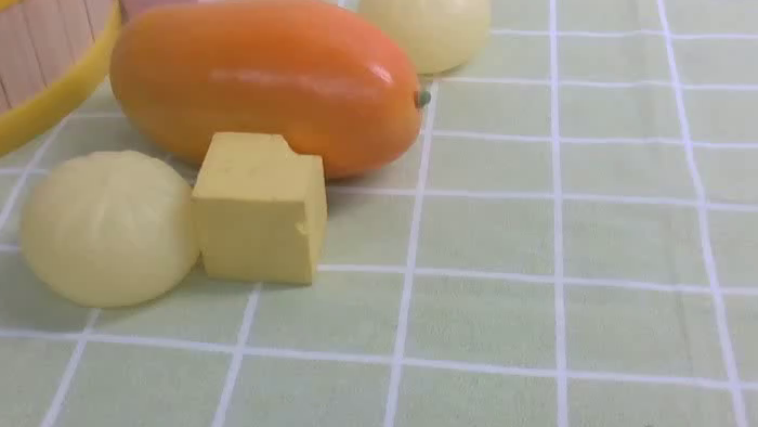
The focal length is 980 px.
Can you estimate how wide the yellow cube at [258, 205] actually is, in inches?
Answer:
It measures about 1.7 in.
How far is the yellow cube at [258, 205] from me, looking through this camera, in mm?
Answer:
Approximately 287 mm.
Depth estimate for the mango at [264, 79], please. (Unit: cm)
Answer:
Looks like 31.1 cm.
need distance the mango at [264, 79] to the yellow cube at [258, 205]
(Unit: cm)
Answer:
Around 4.8 cm.
